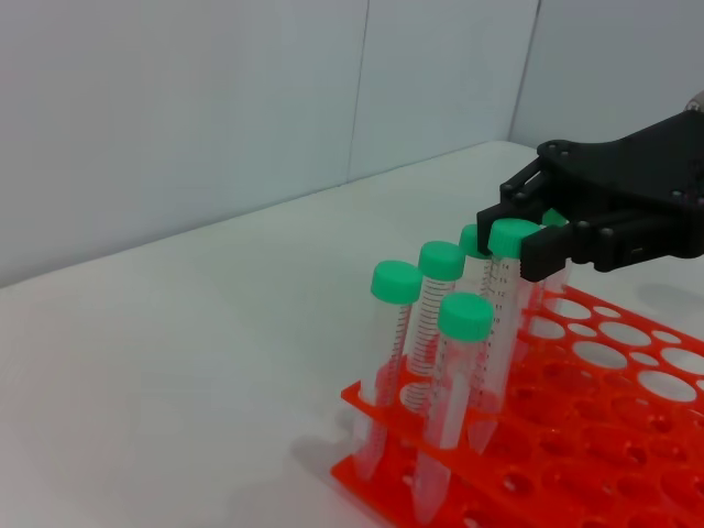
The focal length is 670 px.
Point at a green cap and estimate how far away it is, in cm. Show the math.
Location: (465, 318)
Opposite edges: (439, 313), (492, 321)
Size in pixels = sqrt((492 - 439)**2 + (321 - 313)**2) = 54 px
True size ~ 2.0 cm
Depth = focal length * true size / size in pixels = 670 * 2.0 / 54 = 24.8 cm
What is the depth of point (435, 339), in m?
0.32
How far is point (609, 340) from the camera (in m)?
0.40
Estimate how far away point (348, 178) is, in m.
0.73
